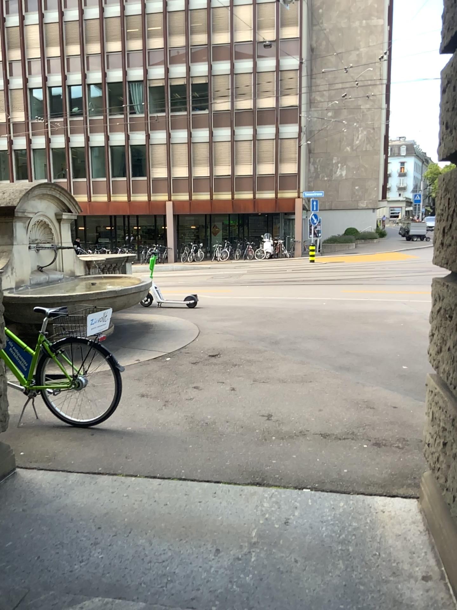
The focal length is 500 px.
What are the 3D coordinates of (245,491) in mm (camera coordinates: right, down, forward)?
(100, 1096, 2875)

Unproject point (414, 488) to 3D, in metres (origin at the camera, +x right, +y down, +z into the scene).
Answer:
(1.06, 1.08, 2.87)

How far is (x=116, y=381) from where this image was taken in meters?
3.93

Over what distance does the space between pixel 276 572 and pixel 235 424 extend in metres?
1.72

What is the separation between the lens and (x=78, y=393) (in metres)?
4.54

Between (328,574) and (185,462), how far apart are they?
1.30 meters

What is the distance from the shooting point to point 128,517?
2.61 meters

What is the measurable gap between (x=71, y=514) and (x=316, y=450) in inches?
62.9

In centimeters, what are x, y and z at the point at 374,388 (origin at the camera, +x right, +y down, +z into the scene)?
(135, 83, 465)

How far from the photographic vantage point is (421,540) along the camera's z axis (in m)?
2.38

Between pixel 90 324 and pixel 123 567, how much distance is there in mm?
1892

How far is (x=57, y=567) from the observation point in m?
2.20

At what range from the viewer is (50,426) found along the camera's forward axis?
3.79 m

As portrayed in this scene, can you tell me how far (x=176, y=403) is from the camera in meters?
4.36

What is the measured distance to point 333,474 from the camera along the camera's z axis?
3.05m

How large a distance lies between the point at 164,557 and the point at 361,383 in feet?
9.85

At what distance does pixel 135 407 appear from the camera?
4250 mm

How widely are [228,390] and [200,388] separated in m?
0.28
